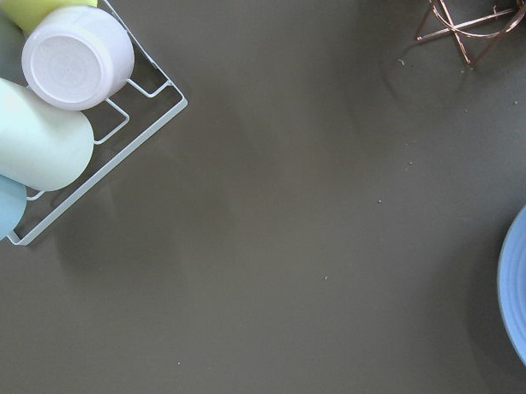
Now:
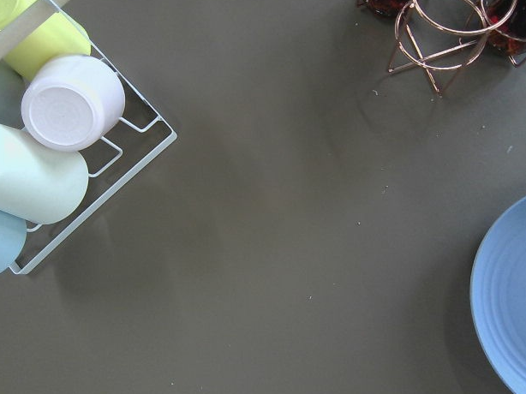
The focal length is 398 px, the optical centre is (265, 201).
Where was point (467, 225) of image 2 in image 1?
[494, 206]
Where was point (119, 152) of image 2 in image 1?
[126, 118]
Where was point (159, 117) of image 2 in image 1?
[169, 82]
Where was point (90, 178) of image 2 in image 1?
[95, 145]
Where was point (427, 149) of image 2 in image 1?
[455, 124]
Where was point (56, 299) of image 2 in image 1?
[58, 272]
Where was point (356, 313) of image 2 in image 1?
[374, 296]
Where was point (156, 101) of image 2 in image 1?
[166, 65]
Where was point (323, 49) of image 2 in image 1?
[347, 13]
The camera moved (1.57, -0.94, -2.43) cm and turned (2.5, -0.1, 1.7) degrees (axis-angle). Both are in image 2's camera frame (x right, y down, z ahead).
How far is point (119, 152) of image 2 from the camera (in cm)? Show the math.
In image 1: (126, 118)
Lens distortion: small
Corrected for the turn = (126, 118) rotated by (-2.5, 0.1, -1.7) degrees = (126, 140)
Disparity in y = 140 - 152 = -12 px
Pixels from centre = 140 - 201 = -61 px
Depth = (focal length * move down - pixels from centre * move ahead) / disparity = (398 * (-0.94) - (-61) * (-2.43)) / (-12) = (-374.12 - 148.23) / (-12) = -522.35 / (-12) = 43.5 cm
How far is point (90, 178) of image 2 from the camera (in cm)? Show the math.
In image 1: (95, 145)
Lens distortion: small
Corrected for the turn = (95, 145) rotated by (-2.5, 0.1, -1.7) degrees = (95, 168)
Disparity in y = 168 - 178 = -10 px
Pixels from centre = 168 - 201 = -33 px
Depth = (focal length * move down - pixels from centre * move ahead) / disparity = (398 * (-0.94) - (-33) * (-2.43)) / (-10) = (-374.12 - 80.19) / (-10) = -454.31 / (-10) = 45.4 cm
